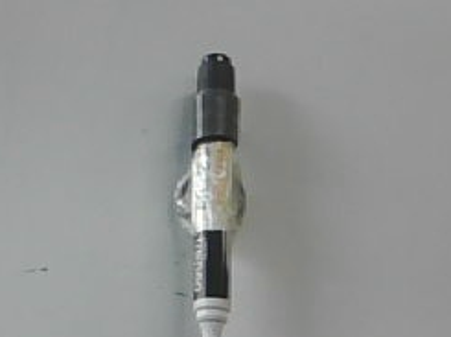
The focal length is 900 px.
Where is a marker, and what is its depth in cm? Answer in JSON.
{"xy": [208, 196], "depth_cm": 36.0}
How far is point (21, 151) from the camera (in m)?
0.389
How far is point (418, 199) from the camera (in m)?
0.388
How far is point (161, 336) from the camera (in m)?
0.374
